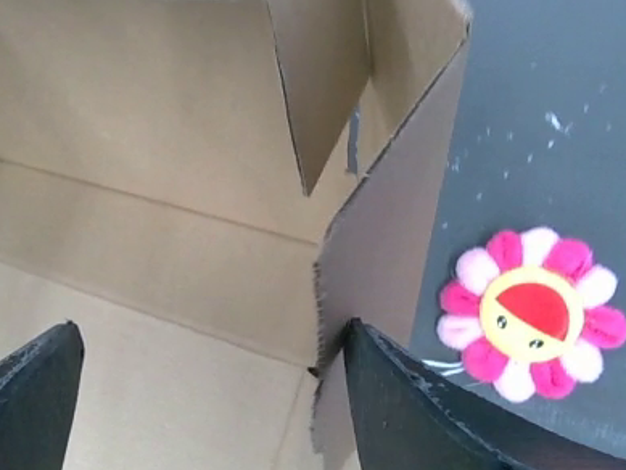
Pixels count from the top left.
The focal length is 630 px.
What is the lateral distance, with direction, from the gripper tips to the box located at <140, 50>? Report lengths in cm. My estimate is 2.9 centimeters to the left.
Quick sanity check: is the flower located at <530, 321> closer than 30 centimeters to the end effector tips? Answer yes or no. yes
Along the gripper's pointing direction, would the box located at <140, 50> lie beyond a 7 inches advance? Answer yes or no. no
